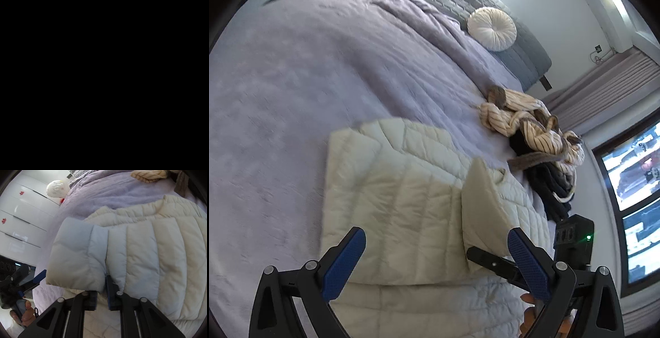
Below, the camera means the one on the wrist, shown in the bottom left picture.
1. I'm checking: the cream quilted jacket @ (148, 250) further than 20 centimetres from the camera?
nope
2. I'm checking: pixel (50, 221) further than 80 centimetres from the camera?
yep
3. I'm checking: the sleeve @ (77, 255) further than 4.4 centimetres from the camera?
yep
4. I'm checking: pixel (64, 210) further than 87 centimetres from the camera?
nope
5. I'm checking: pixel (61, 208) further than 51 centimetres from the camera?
yep
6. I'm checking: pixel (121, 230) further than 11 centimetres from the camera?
yep
